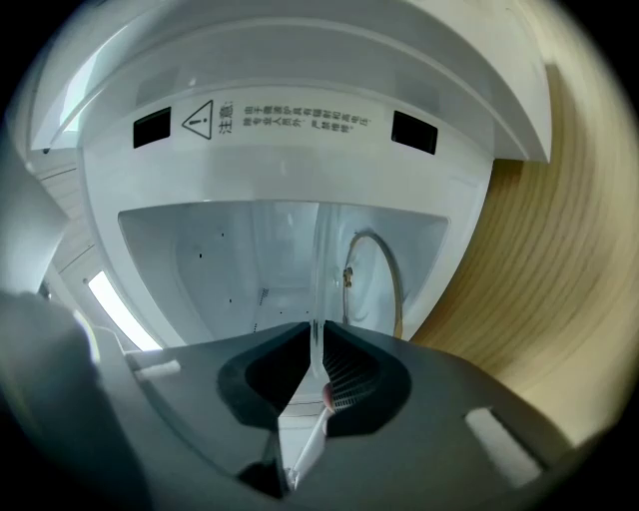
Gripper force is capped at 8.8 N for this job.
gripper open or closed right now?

looks closed or nearly closed

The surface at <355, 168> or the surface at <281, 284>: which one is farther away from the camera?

the surface at <281, 284>

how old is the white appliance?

can't tell from the photo

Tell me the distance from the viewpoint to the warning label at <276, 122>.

3.7 cm

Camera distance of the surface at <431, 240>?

7.3 cm

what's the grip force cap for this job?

The grip force cap is 8.8 N.

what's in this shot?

A wrist-camera view of dark gripper jaws in front of an open white appliance that looks like a microwave, with a warning label in Chinese, a round plate-like object inside and a light wood surface alongside.

